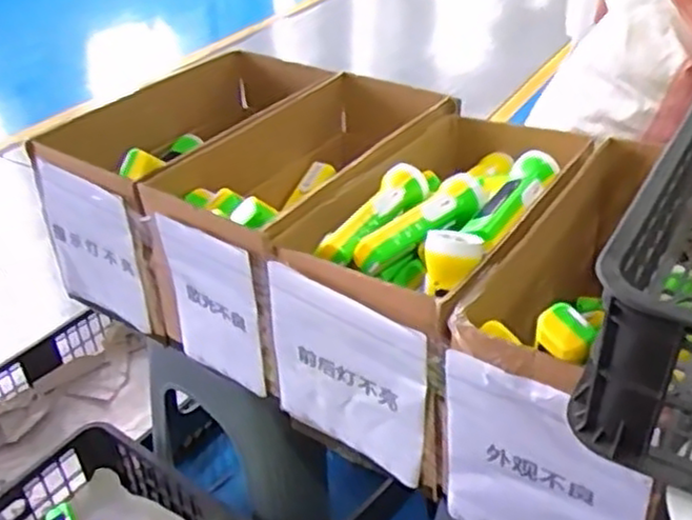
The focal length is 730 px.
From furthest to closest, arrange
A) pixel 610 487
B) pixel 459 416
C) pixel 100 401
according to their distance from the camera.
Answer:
pixel 100 401
pixel 459 416
pixel 610 487

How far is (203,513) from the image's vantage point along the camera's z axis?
111.6 cm

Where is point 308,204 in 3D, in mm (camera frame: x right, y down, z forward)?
(-42, -62, 819)

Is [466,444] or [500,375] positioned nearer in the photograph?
[500,375]

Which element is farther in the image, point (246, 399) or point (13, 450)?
point (13, 450)

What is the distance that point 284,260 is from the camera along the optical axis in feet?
2.478

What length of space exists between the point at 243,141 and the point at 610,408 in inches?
24.64

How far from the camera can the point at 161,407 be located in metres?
1.108

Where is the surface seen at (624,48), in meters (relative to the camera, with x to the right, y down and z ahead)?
(0.417, -0.316, 1.099)

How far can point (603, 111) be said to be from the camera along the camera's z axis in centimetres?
112.2

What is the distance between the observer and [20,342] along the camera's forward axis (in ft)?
5.843

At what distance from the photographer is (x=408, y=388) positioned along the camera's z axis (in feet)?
2.319

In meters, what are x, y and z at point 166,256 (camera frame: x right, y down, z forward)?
(-0.211, -0.004, 0.863)

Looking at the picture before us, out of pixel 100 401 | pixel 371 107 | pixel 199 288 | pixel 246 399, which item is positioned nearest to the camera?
pixel 199 288

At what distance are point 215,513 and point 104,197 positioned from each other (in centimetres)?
52.0

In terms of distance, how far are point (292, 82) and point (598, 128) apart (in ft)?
1.621

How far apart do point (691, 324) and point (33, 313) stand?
1.773 metres

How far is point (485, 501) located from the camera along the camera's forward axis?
2.365 ft

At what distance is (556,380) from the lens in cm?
59.7

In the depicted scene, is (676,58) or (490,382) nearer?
(490,382)

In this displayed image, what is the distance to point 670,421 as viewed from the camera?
52.7cm

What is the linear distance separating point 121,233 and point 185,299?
0.115 meters

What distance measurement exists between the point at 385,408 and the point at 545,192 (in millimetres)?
306
